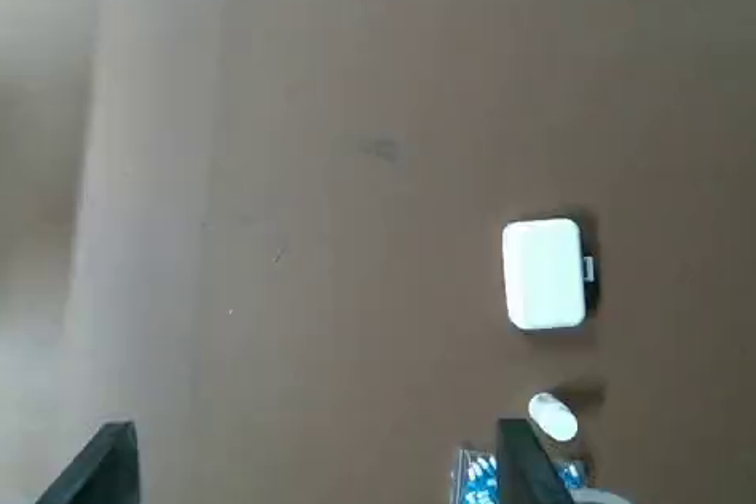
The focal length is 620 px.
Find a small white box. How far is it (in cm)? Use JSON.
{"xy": [544, 276], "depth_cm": 61.8}
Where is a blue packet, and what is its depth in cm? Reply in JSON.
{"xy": [482, 493], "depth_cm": 63.7}
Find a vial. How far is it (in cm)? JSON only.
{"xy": [554, 415], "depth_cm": 60.8}
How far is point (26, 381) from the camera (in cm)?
63.1
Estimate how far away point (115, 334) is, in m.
0.63
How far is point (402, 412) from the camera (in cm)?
64.3
